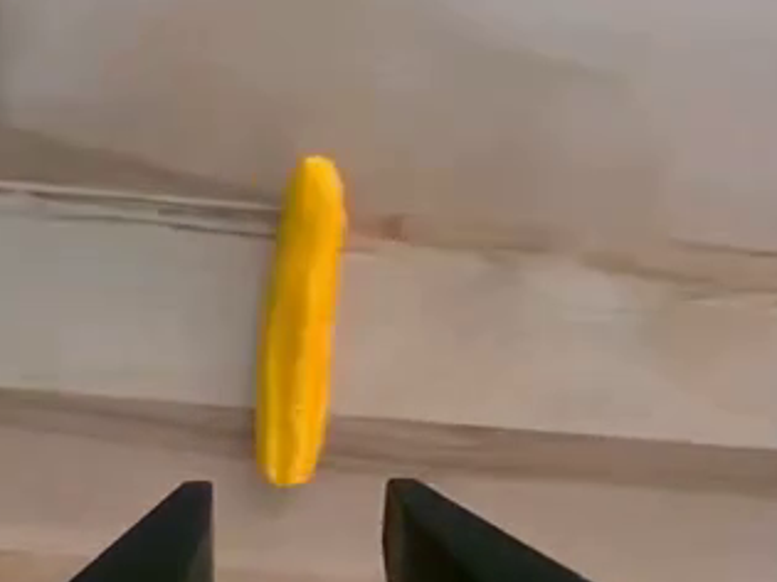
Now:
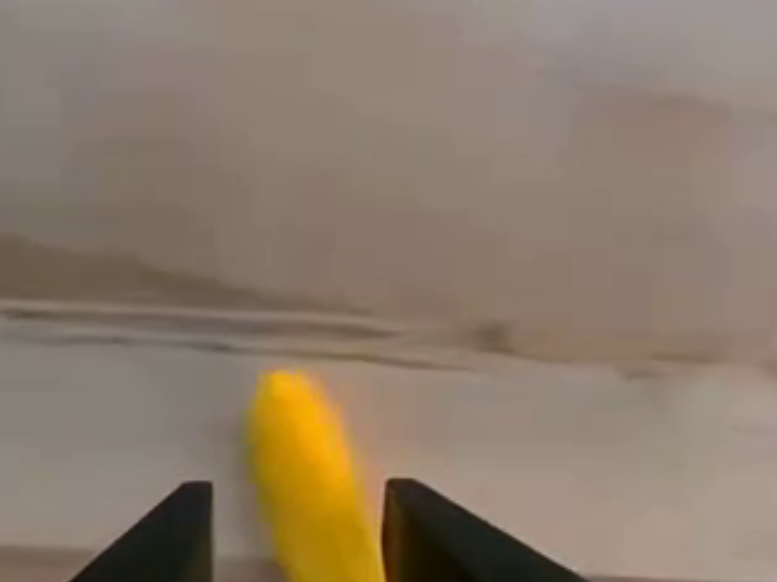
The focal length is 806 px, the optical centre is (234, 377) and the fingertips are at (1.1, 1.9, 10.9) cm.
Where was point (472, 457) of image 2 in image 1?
[377, 323]
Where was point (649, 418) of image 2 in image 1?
[504, 296]
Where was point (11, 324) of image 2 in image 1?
[34, 203]
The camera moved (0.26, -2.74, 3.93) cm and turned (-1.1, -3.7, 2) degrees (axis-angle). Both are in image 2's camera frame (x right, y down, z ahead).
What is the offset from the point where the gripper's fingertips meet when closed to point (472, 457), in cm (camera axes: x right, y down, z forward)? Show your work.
Same point in image 1: (377, 323)
Lens distortion: small
With the camera's turn undone = (377, 323) rotated by (1.1, 3.7, -2) degrees = (429, 301)
Parallax in y = 301 − 457 = -156 px
Pixels from centre = 301 − 377 = -76 px
Depth = (focal length × move down − pixels from centre × move ahead) / parallax = (806 × (-2.74) − (-76) × 3.93) / (-156) = (-2208.44 − (-298.68)) / (-156) = -1909.76 / (-156) = 12.2 cm
Right of the camera = (x − centre x) × depth / focal length = (472 − 234) × 12.2 / 806 = 3.6 cm
Down from the camera = (y − centre y) × depth / focal length = (457 − 377) × 12.2 / 806 = 1.2 cm
Offset = (right, down, depth) − fingertips = (3.6, 1.2, 12.2) − (1.1, 1.9, 10.9) = (2.5, -0.7, 1.3) cm
Is that point where the fingertips would close? maybe
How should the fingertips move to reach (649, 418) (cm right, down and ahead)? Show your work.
Same point in image 1: (504, 296)
Lens distortion: small
With the camera's turn undone = (504, 296) rotated by (1.1, 3.7, -2) degrees = (561, 268)
Parallax in y = 268 − 418 = -150 px
Pixels from centre = 268 − 377 = -109 px
Depth = (focal length × move down − pixels from centre × move ahead) / parallax = (806 × (-2.74) − (-109) × 3.93) / (-150) = (-2208.44 − (-428.37)) / (-150) = -1780.07 / (-150) = 11.9 cm
Right of the camera = (x − centre x) × depth / focal length = (649 − 234) × 11.9 / 806 = 6.1 cm
Down from the camera = (y − centre y) × depth / focal length = (418 − 377) × 11.9 / 806 = 0.6 cm
Offset = (right, down, depth) − fingertips = (6.1, 0.6, 11.9) − (1.1, 1.9, 10.9) = (5.0, -1.3, 1.0) cm
Is that point where the fingertips would close? no
